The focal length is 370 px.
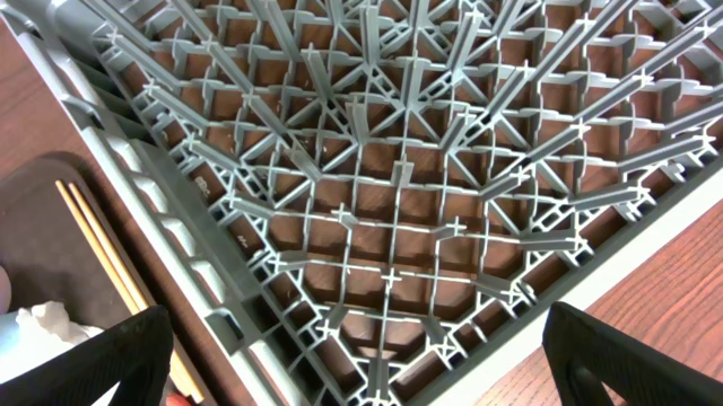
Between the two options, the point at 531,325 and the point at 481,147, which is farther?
the point at 481,147

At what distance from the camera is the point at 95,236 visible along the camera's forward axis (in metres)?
0.342

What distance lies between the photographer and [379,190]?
329mm

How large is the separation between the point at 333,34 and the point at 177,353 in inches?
12.53

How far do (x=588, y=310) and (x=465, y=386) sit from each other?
0.125 metres

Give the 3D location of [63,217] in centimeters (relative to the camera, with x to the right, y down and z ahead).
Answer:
(-28.4, 1.5, 35.0)

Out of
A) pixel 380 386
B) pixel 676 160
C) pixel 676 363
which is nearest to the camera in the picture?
pixel 676 363

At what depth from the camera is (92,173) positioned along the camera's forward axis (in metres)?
0.357

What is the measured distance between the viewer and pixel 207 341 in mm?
326

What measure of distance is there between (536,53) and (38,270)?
0.503m

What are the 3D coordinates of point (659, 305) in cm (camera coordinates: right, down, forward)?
(25.2, 8.7, 30.4)

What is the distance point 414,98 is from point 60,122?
354 millimetres

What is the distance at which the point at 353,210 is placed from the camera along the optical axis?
324 mm

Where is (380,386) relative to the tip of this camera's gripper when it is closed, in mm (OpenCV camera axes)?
(16, 97, 166)

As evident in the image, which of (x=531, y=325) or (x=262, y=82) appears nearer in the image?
(x=531, y=325)

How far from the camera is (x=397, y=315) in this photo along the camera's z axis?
30.7 cm

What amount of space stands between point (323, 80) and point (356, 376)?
24.8cm

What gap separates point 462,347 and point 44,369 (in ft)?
0.962

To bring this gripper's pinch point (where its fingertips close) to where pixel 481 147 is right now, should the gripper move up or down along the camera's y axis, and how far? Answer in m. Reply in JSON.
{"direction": "up", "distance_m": 0.081}

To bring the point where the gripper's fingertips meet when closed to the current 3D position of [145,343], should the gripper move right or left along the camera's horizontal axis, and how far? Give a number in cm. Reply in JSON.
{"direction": "left", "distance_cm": 4.9}

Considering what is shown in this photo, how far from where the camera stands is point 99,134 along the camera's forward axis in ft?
0.851

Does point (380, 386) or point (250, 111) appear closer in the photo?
point (380, 386)

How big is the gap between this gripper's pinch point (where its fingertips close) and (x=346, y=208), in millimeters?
214

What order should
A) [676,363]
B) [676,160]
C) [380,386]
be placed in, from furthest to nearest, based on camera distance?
[676,160] > [380,386] > [676,363]

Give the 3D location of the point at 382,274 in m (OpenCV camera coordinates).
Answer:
(0.020, 0.062, 0.310)

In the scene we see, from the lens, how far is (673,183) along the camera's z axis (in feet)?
1.009

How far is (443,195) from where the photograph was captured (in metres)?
0.315
